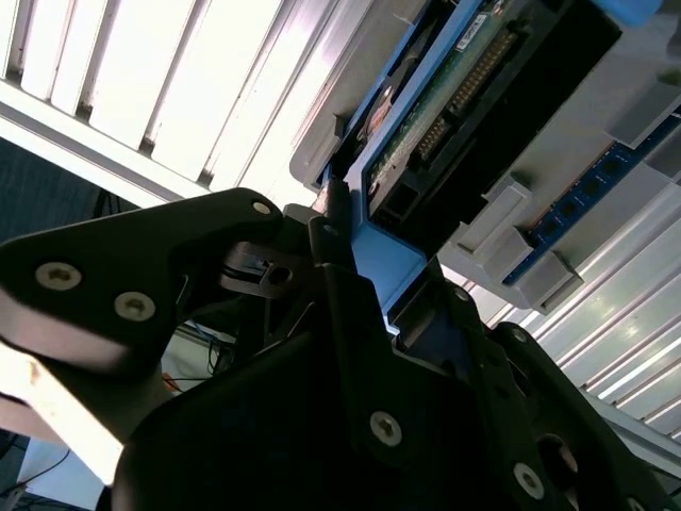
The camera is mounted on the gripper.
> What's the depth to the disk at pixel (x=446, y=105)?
10.5 centimetres
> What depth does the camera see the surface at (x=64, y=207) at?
123.3 centimetres
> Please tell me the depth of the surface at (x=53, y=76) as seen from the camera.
24.0 centimetres
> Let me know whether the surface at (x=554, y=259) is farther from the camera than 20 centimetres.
yes
